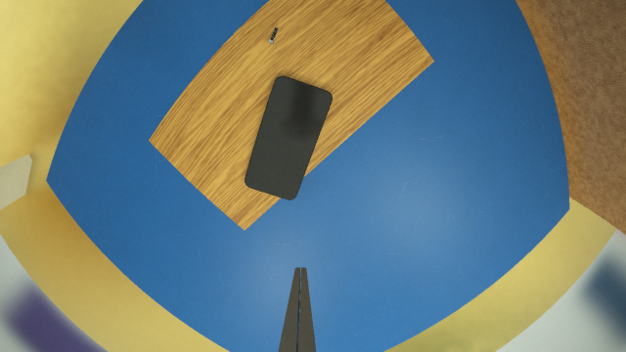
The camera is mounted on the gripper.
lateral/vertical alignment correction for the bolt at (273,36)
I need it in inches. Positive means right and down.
-1.6, -6.7
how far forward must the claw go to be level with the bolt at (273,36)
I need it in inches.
8.0
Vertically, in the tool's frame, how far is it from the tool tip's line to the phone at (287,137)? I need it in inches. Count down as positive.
-1.5
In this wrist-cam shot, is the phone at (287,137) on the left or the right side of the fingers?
left
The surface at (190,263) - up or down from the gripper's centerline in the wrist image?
down
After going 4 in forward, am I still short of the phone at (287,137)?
Yes.
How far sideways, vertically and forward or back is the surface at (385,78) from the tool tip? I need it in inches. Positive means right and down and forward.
+4.2, -4.7, +8.4
